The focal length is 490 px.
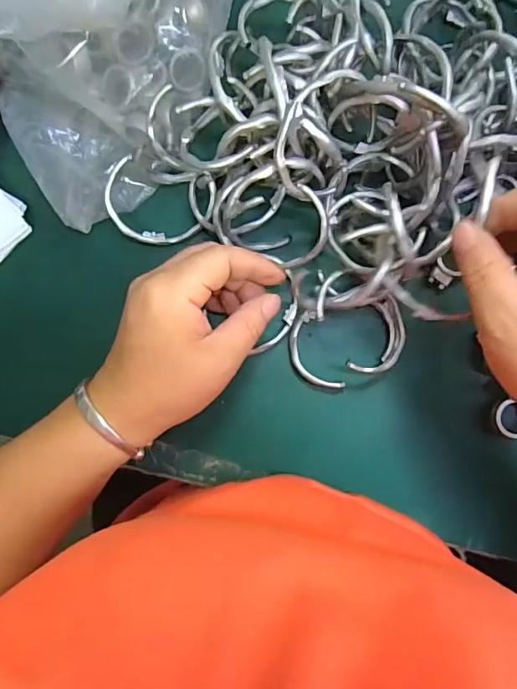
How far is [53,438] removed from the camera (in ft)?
0.863

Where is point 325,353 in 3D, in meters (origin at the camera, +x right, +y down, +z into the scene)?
(0.043, 0.006, 0.321)

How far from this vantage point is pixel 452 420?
324mm

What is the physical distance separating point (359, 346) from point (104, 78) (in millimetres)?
231

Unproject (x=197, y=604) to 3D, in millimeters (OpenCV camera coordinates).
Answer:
(-22, 95, 181)

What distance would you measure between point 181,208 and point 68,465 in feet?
0.565

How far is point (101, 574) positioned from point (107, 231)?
20.7cm

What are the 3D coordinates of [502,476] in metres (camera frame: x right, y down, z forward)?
(0.157, 0.085, 0.319)

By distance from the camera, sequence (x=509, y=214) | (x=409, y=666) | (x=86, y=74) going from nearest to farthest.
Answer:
(x=409, y=666), (x=509, y=214), (x=86, y=74)

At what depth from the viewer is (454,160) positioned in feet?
0.880

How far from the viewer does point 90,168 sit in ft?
1.030

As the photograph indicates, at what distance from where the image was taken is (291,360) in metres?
0.317

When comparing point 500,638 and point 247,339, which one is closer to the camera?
point 500,638

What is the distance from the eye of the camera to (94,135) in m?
0.318

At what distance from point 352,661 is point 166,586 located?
0.072 meters

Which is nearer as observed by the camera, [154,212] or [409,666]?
[409,666]

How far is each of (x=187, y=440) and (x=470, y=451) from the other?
18.4 centimetres

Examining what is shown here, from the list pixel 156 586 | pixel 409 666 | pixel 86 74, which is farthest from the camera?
pixel 86 74

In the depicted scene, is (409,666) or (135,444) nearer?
(409,666)

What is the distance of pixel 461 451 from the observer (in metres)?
0.322

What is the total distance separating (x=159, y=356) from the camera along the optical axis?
9.29 inches

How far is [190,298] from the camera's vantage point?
24.1cm

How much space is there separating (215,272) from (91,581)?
14.8cm
